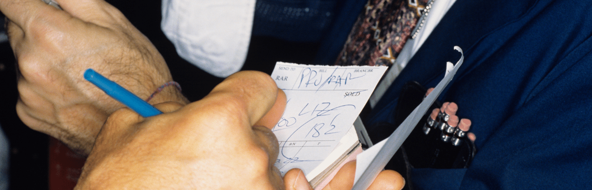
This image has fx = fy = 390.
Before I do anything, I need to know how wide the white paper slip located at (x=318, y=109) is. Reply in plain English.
Measured across, the white paper slip located at (x=318, y=109) comes to 8.3 cm.

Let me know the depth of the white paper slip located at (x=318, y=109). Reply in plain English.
The picture puts the white paper slip located at (x=318, y=109) at a depth of 34.8 cm.

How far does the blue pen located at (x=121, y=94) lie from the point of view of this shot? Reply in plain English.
Judging by eye, the blue pen located at (x=121, y=94) is 28.9 cm from the camera.

